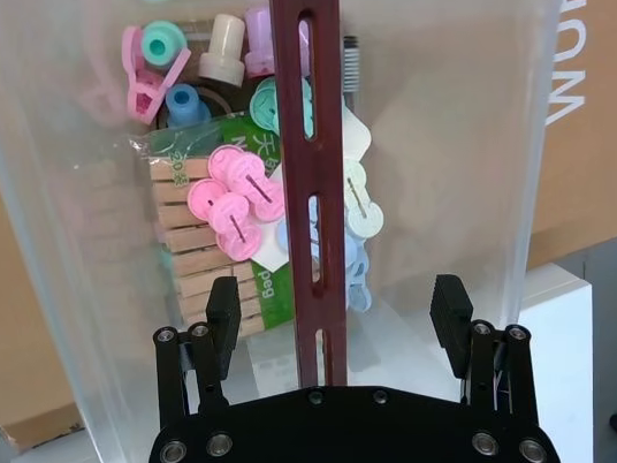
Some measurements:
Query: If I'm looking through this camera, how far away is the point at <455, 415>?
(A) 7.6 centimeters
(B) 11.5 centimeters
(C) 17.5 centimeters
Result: B
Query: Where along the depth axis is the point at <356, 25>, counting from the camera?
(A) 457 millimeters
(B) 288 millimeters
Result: B
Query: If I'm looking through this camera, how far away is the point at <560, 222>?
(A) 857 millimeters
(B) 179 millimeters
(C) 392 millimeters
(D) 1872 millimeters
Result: C
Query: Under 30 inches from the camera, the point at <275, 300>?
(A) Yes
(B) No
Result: A
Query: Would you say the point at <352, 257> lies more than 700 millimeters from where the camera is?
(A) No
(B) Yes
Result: A
